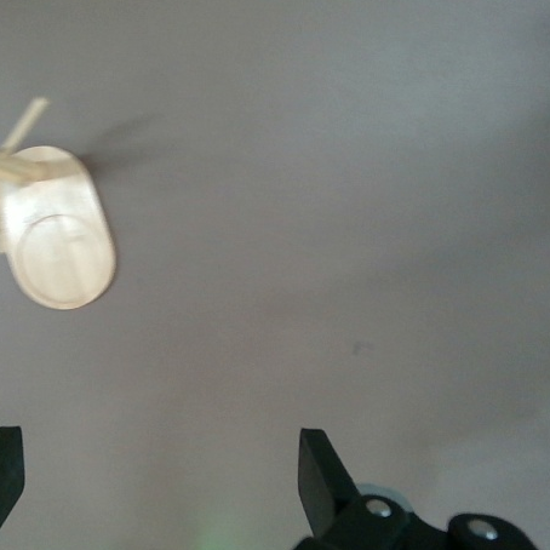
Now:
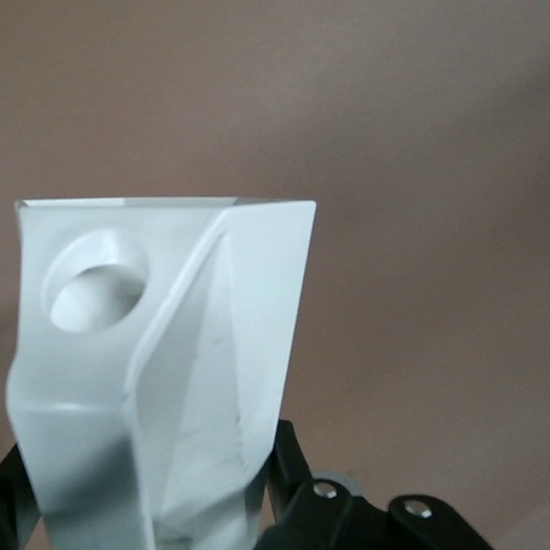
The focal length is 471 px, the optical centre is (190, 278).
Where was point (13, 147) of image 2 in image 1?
[189, 38]
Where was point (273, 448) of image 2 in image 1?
on the gripper
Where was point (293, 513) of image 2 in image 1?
on the gripper
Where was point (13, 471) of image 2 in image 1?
on the gripper
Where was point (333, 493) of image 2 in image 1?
on the gripper
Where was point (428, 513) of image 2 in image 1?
on the gripper
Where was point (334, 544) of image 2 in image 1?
on the gripper
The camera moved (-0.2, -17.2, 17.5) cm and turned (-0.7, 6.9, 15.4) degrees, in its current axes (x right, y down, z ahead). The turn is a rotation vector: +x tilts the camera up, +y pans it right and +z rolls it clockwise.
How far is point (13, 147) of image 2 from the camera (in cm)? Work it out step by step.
In image 1: (189, 38)
Lens distortion: small
With the camera's turn undone = (189, 38) rotated by (0.7, -6.9, -15.4) degrees = (66, 44)
Shift in y = 44 - 147 = -103 px
Pixels from centre = 44 - 278 = -234 px
Depth = (focal length × move down - pixels from centre × move ahead) / shift = (471 × (-17.2) - (-234) × 17.5) / (-103) = (-8101.2 - (-4095)) / (-103) = -4006.2 / (-103) = 38.9 cm
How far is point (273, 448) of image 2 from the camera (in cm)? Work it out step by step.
In image 1: it moves with the camera, so can't triangulate
Estimated depth ≈ 14.0 cm
